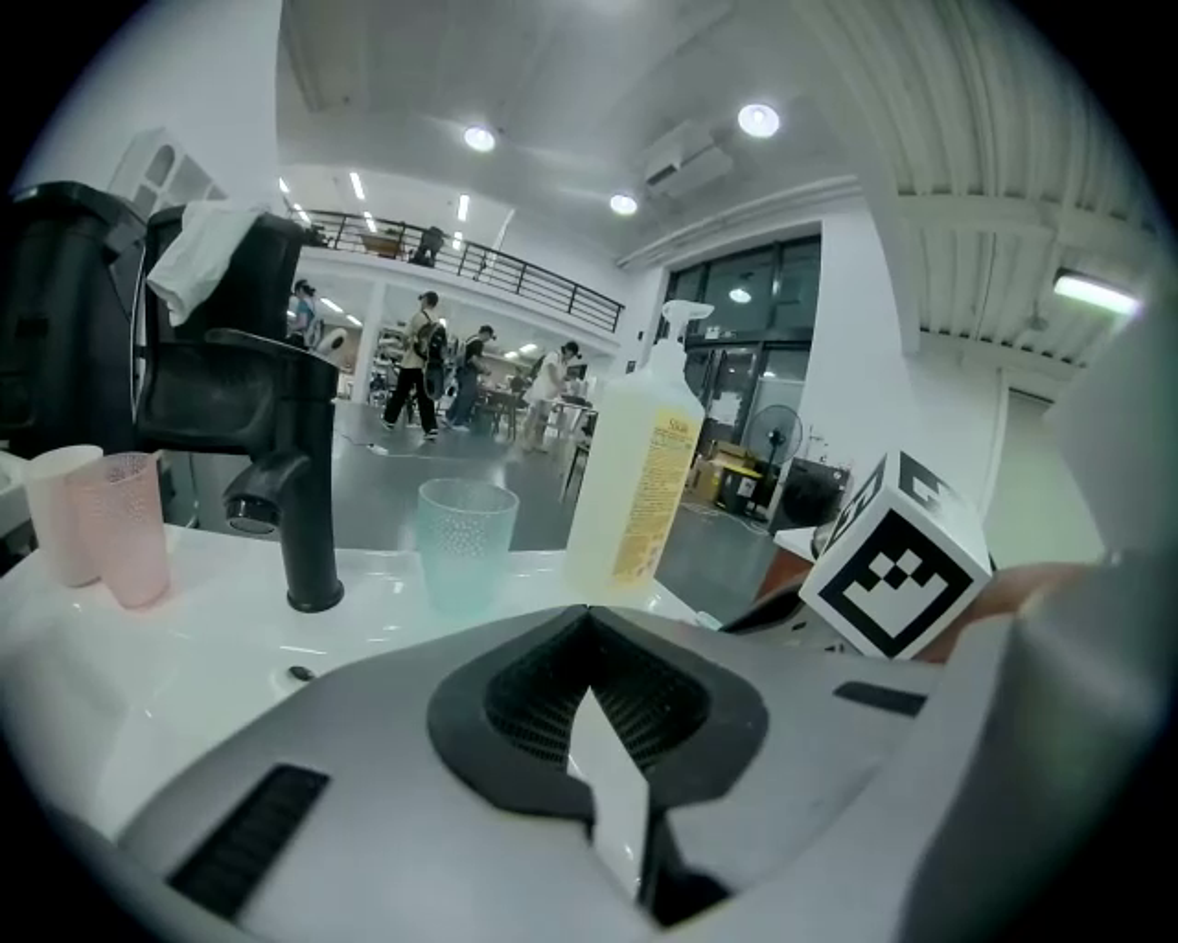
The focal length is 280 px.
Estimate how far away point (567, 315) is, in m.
5.57
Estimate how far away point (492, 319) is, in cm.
506.6
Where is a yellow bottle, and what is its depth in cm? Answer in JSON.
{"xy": [648, 417], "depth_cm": 22.6}
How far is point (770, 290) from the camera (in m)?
3.55
